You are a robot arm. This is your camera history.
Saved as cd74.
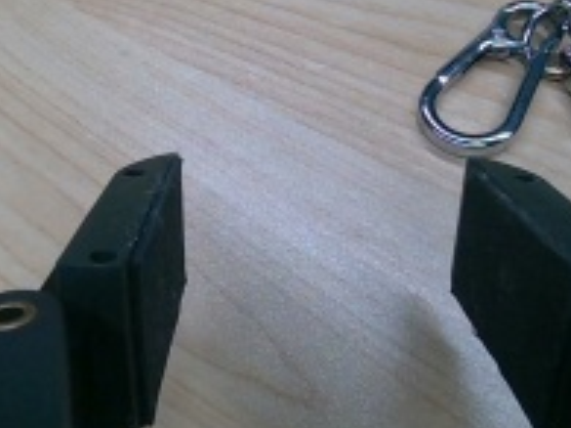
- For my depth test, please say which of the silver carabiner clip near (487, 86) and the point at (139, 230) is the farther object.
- The silver carabiner clip near (487, 86)
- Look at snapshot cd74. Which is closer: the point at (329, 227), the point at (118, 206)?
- The point at (118, 206)
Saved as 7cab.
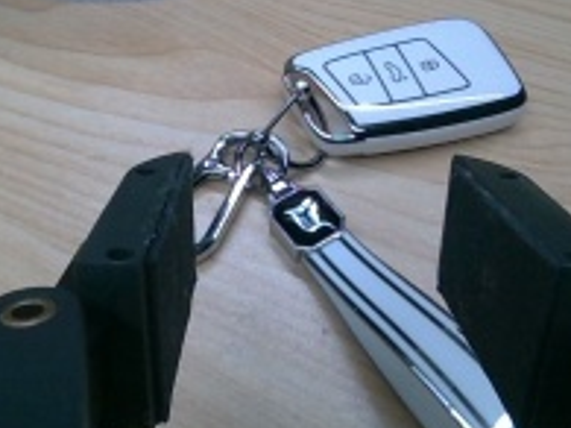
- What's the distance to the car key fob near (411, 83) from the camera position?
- 18.5 cm
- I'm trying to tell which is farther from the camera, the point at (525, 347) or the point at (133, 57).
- The point at (133, 57)
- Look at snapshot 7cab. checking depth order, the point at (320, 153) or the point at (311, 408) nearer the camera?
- The point at (311, 408)
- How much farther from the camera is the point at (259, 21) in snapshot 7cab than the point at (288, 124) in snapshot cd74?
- 8.2 cm
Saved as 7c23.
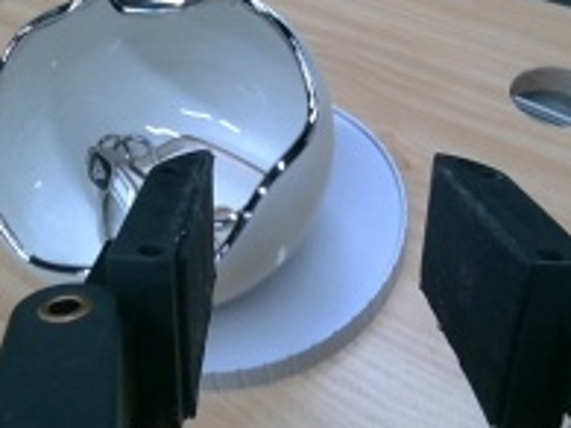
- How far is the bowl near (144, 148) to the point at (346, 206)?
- 9.6 cm
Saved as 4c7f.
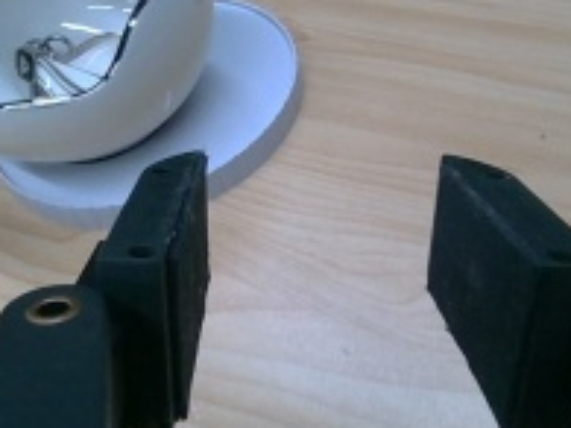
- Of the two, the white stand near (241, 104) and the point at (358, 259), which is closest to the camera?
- The point at (358, 259)
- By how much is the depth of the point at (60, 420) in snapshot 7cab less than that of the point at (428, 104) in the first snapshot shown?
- 8.2 cm
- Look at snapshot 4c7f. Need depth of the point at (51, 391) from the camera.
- 5.8 cm
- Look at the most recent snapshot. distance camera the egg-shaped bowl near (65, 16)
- 32.3 cm
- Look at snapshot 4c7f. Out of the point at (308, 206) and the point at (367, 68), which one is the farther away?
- The point at (367, 68)
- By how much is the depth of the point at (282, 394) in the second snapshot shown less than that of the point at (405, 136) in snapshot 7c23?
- 18.3 cm
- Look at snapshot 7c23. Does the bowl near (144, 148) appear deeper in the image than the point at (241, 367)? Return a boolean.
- True
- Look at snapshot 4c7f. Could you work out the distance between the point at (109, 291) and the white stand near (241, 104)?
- 24.0 cm
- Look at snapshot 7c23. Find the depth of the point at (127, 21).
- 25.6 cm
